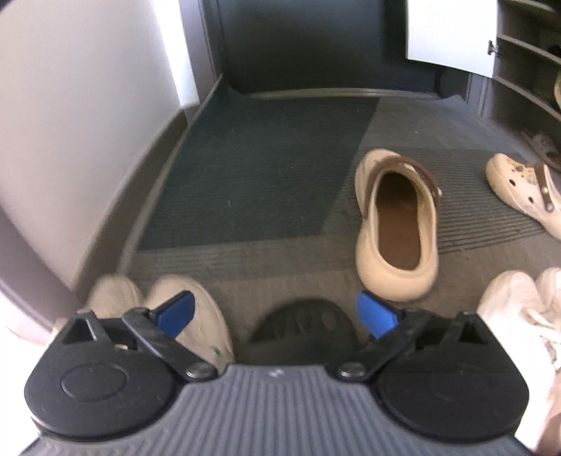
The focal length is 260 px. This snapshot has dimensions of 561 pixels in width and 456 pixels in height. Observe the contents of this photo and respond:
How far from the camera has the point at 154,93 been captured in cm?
52.6

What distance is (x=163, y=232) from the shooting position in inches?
15.85

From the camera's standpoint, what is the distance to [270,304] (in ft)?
0.98

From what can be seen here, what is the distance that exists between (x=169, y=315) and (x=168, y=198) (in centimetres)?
41.7

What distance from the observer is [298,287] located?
12.31 inches

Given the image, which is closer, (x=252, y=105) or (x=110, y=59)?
(x=110, y=59)

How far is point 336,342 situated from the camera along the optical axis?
0.24 m

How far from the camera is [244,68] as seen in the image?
80.2 cm

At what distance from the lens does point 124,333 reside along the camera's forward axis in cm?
7.8

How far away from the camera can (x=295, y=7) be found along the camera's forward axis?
640 mm

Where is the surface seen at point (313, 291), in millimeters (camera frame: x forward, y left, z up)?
(306, -37, -73)

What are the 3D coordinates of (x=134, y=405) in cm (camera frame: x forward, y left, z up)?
(4.2, 3.4, -4.0)

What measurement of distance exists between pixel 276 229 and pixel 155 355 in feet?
1.04

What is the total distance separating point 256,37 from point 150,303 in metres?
0.89

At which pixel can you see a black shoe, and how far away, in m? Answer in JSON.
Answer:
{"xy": [302, 323], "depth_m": 0.263}

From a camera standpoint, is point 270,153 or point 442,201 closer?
point 442,201

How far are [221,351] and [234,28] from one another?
94.1cm

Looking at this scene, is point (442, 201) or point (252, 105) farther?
point (252, 105)
